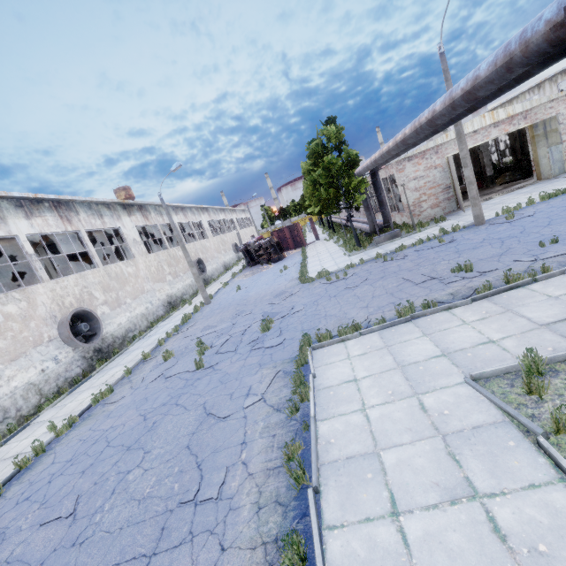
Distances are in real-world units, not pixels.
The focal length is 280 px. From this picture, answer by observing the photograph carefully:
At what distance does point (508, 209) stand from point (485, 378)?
1425 cm

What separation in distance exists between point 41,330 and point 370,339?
50.6ft

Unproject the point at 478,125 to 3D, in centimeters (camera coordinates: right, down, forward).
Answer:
(1352, -1095, 1962)

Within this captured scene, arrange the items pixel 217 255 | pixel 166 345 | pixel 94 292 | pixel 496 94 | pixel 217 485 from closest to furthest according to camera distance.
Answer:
1. pixel 217 485
2. pixel 496 94
3. pixel 166 345
4. pixel 94 292
5. pixel 217 255

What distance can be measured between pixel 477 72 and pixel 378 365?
20.8 feet

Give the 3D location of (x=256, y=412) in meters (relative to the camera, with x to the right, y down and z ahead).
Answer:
(-0.62, 3.07, 6.70)

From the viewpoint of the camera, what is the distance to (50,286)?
15.0 m

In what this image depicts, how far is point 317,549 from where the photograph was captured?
11.2 ft

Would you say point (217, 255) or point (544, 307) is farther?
point (217, 255)

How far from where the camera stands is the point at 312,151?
766 inches

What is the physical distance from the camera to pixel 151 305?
22656 millimetres

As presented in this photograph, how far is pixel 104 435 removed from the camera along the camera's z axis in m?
8.34

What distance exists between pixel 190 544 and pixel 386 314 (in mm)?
7378

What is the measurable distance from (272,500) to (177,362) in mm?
8662

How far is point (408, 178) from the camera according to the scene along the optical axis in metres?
21.0

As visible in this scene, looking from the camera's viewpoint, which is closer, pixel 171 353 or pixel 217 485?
pixel 217 485

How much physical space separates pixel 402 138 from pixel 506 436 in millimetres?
9227

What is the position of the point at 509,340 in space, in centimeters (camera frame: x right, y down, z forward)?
(469, 120, 586)

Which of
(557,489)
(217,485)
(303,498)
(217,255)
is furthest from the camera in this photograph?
(217,255)

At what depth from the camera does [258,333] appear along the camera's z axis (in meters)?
11.8

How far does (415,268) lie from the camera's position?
1234cm

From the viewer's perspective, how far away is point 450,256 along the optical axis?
12.1 metres

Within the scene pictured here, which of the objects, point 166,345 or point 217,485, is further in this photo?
point 166,345
